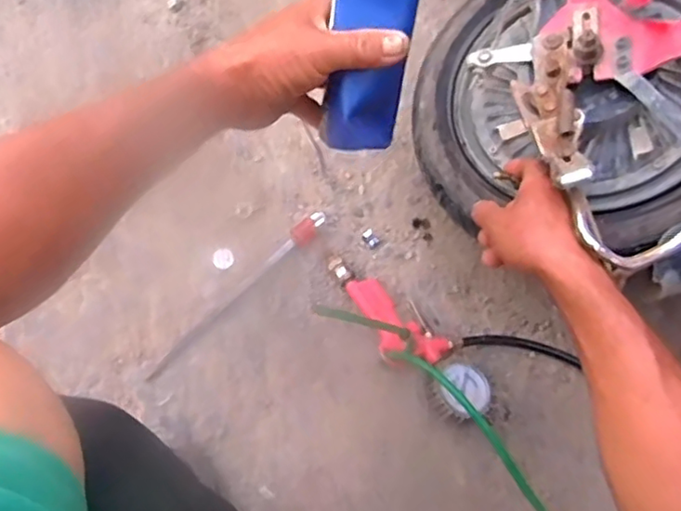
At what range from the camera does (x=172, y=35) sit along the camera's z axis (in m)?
0.788

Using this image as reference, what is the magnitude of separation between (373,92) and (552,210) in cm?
19.8

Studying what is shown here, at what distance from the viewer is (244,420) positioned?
67.3 cm

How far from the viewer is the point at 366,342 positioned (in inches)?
27.16

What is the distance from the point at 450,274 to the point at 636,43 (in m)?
0.312

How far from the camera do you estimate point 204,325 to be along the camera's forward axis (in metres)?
0.699

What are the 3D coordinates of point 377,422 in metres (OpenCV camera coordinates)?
(0.041, 0.187, 0.679)

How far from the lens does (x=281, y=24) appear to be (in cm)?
41.3

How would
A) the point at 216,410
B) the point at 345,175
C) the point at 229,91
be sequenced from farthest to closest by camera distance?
1. the point at 345,175
2. the point at 216,410
3. the point at 229,91

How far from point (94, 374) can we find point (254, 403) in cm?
18.6

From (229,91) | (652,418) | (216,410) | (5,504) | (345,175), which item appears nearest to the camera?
(5,504)

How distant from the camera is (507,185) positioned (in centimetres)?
63.9

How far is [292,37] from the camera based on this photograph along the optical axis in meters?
0.401

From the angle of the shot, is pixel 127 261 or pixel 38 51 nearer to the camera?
pixel 127 261

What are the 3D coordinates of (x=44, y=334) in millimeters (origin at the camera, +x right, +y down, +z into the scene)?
(-342, 92, 681)

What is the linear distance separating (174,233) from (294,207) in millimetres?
148

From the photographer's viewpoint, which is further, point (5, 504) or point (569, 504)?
point (569, 504)

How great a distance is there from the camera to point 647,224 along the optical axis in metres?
0.580

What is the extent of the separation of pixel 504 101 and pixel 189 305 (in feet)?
1.371

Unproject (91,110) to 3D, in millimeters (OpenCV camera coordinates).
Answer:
(-142, -83, 337)

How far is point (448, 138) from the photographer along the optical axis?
671 millimetres

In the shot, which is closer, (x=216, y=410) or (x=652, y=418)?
(x=652, y=418)

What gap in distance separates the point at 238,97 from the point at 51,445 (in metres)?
0.256
